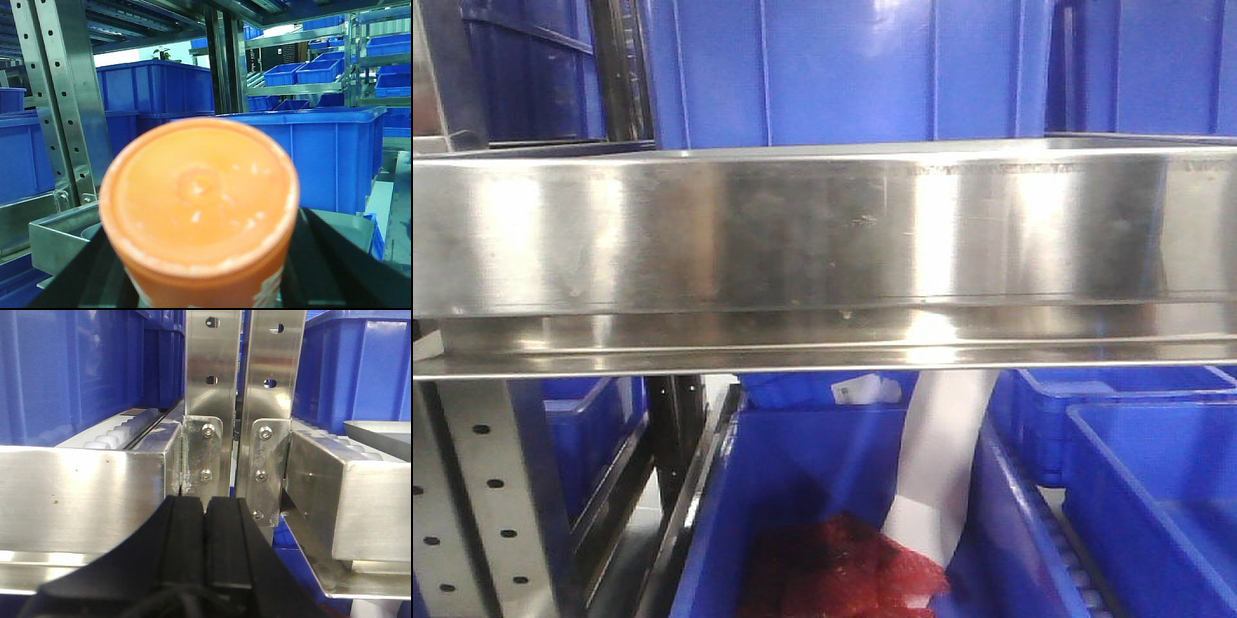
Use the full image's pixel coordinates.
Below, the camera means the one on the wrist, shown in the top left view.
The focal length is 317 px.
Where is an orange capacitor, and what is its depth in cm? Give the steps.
Position in the image: (199, 192)
Opposite edges: (99, 212), (296, 212)
Size in the image = 296 − 99 = 197 px
Physical size ≈ 4.8 cm
Depth = focal length × physical size / size in the image = 317 × 4.8 / 197 = 7.7 cm
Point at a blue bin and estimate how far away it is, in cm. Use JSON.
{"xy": [321, 154], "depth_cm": 49.3}
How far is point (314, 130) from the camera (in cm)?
48.9
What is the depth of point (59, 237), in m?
0.443
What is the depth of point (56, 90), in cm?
57.0
